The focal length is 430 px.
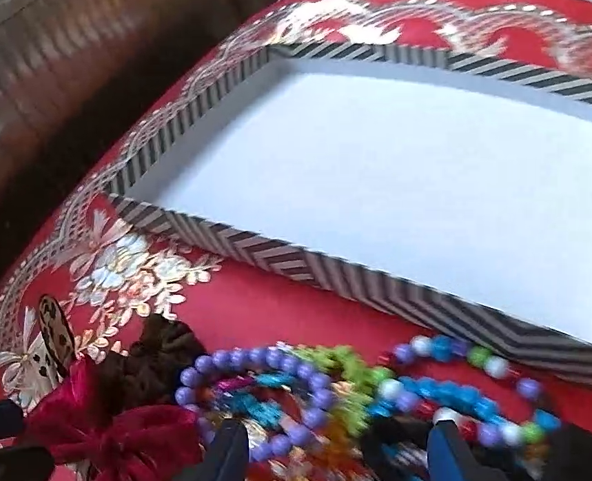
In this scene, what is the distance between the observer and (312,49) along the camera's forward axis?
37.7 cm

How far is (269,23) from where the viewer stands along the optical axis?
51.0cm

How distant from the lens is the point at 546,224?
0.21 m

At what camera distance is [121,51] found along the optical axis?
54.4cm

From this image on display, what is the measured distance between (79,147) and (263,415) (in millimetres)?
497

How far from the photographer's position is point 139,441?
0.16 m

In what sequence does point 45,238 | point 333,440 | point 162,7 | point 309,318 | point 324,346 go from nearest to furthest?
point 333,440
point 324,346
point 309,318
point 45,238
point 162,7

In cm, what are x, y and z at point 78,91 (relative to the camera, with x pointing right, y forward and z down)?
(-29.4, 50.2, -21.5)

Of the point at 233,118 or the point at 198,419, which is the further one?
the point at 233,118

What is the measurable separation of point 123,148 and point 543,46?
0.43 metres

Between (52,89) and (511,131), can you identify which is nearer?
(511,131)

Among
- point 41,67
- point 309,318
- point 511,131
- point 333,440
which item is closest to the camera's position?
point 333,440

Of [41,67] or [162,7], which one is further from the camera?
[162,7]

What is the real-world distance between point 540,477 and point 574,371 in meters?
0.05

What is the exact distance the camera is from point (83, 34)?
1.575 feet

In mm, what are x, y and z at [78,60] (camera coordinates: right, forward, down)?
(-292, 488, -257)

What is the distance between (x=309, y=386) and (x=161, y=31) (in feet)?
2.02

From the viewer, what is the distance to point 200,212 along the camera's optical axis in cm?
29.9

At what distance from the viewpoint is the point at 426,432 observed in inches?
5.79

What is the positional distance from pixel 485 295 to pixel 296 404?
107 millimetres

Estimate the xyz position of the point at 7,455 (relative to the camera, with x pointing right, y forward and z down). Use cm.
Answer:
(-11.0, 11.6, 7.2)

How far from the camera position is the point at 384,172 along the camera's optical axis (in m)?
0.27

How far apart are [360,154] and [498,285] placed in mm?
138
